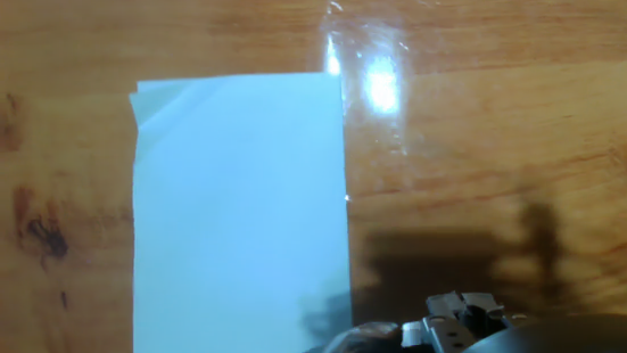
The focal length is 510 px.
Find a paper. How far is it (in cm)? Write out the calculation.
Pixel: (241, 245)
Edge pixels: (136, 234), (346, 226)
Span in the image = √((346 - 136)² + (234 - 226)²) = 210 px
Actual span ≈ 15.4 cm
Depth = focal length × actual span / span in the image = 510 × 15.4 / 210 = 37.4 cm
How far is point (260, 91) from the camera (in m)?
0.37
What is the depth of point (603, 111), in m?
0.38
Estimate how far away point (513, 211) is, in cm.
38.1
